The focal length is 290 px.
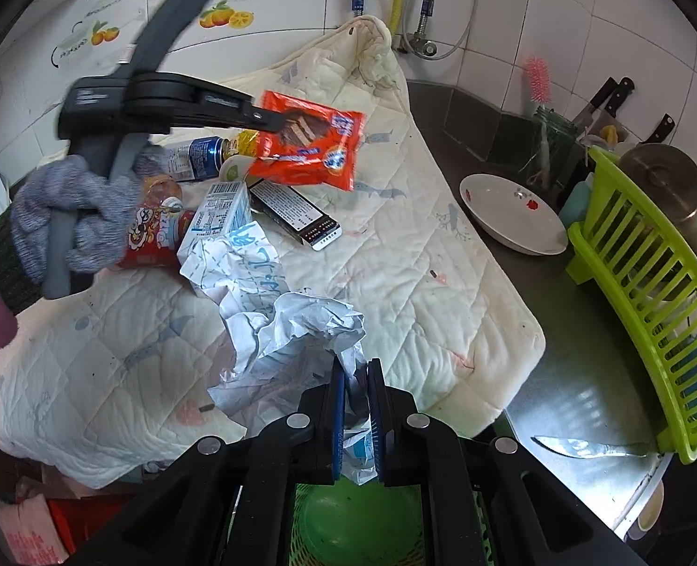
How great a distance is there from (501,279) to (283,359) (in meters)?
0.264

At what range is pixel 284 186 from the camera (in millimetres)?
334

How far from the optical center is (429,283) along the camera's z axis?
0.285 m

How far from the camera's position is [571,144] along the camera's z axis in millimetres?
383

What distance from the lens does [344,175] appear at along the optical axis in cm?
27.0

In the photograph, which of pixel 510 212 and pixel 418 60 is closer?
pixel 510 212

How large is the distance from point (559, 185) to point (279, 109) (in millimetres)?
554

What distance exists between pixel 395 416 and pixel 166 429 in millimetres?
214

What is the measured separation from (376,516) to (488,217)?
19.16 inches

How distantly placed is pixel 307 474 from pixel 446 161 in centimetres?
55.6

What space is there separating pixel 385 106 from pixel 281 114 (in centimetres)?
28.5

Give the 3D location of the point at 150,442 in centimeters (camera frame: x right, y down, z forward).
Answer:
(-17.7, 13.9, 18.1)

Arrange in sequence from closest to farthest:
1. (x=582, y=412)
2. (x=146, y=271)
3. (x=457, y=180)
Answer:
1. (x=582, y=412)
2. (x=146, y=271)
3. (x=457, y=180)

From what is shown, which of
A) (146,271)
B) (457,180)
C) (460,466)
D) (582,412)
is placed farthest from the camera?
(457,180)

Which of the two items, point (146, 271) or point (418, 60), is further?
point (418, 60)

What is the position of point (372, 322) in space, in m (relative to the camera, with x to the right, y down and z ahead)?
(0.021, 0.035, 0.253)

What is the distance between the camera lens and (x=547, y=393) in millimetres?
222

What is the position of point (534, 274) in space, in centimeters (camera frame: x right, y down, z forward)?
(24.6, -1.4, 32.3)

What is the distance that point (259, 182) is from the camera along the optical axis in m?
0.335

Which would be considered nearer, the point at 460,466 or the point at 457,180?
the point at 460,466

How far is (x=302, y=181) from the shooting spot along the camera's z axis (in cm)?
26.2

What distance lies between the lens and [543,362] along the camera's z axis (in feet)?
0.800

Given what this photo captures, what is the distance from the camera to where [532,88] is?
37.4cm
